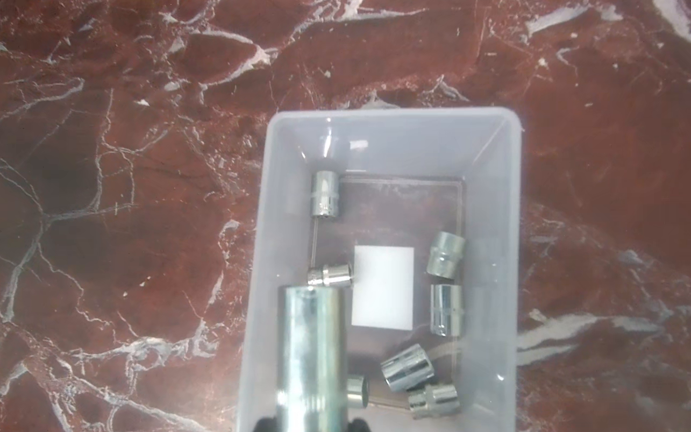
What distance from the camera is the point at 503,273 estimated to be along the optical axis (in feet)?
0.506

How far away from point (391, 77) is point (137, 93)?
195mm

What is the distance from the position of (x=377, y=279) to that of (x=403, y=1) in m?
0.174

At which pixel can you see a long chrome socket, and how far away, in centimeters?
(312,353), 7.9 centimeters

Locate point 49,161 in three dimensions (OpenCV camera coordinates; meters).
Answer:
(-0.244, -0.042, 0.275)

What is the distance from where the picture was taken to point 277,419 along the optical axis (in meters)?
0.079

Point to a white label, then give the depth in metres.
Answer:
(382,286), 0.223 metres

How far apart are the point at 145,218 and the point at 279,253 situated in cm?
13.4

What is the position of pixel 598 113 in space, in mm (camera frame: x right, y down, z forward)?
(142, -54, 226)

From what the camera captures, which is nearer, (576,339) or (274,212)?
(274,212)

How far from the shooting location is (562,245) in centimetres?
21.6

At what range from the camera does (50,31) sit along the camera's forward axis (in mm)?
298

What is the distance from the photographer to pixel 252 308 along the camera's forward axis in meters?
0.159

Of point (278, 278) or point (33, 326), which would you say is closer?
point (278, 278)

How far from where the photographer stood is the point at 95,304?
24.7cm

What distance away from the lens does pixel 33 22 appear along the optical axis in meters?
0.303

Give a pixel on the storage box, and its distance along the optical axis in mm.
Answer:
(258, 247), 161 mm

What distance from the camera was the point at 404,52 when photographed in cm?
24.9

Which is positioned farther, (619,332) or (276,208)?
(619,332)

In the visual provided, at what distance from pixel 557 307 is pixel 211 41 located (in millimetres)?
283
